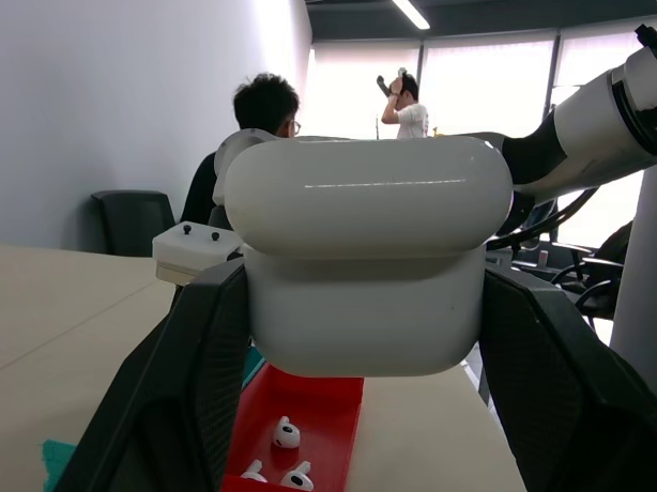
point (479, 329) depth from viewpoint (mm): 89
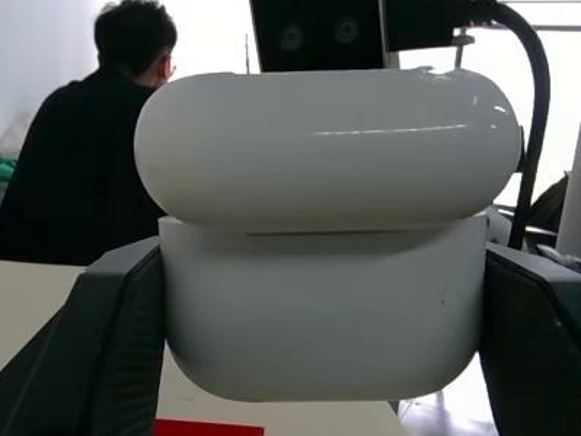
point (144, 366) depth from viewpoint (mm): 80
